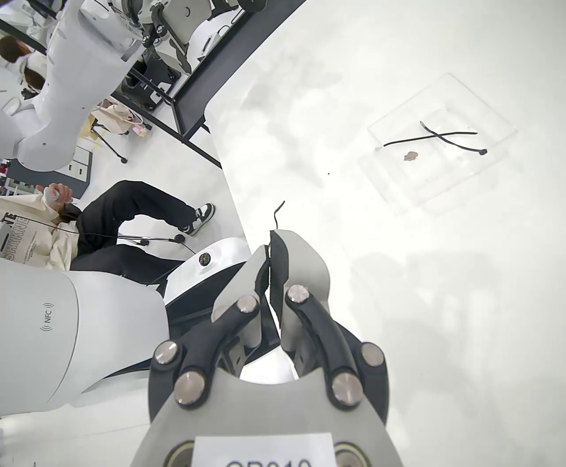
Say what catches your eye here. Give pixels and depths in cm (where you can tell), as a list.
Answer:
- brown scrap (410, 156): 23.9 cm
- clear tray (486, 111)

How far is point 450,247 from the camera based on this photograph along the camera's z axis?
203mm

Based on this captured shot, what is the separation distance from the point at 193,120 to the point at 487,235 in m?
1.013

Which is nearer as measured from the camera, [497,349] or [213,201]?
[497,349]

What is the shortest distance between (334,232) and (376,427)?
232 millimetres

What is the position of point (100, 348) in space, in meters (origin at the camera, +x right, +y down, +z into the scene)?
(-0.270, 0.164, 0.318)

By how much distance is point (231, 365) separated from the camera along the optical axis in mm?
78

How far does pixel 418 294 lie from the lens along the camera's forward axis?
0.689 ft

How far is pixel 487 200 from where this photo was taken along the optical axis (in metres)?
0.193

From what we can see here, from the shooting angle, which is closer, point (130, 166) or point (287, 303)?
point (287, 303)

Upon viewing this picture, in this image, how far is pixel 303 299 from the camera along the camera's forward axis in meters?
0.079

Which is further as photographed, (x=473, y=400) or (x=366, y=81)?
(x=366, y=81)

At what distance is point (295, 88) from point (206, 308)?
2.439ft

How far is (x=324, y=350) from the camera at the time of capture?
6.9 centimetres

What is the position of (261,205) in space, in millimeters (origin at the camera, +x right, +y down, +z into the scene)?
(-23, -55, 346)

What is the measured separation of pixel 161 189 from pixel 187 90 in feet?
2.925

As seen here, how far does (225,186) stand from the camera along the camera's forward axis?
1235 millimetres

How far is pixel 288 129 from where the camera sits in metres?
0.347
